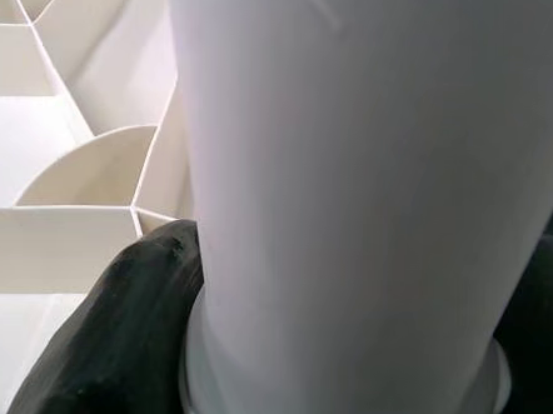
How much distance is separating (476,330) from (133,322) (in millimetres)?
40

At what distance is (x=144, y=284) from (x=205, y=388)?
0.015 m

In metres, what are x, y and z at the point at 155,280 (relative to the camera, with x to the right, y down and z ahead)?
(-0.016, 0.010, 0.068)

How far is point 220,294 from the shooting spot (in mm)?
58

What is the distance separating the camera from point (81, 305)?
6.5 centimetres

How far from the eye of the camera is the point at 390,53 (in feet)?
0.143

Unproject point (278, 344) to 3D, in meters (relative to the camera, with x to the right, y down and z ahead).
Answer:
(0.000, 0.015, 0.054)

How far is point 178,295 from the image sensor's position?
0.068 meters

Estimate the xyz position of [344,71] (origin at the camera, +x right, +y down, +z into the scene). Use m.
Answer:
(0.006, -0.012, 0.045)

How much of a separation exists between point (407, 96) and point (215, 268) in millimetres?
28

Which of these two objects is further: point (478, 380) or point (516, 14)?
point (478, 380)

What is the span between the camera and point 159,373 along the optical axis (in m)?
0.062

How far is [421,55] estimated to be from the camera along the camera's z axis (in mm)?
43

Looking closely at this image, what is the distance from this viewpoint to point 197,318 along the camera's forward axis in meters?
0.066

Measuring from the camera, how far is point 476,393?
6.2cm

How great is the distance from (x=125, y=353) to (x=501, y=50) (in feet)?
0.166

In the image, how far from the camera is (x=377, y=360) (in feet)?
0.174

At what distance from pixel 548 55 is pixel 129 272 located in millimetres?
55
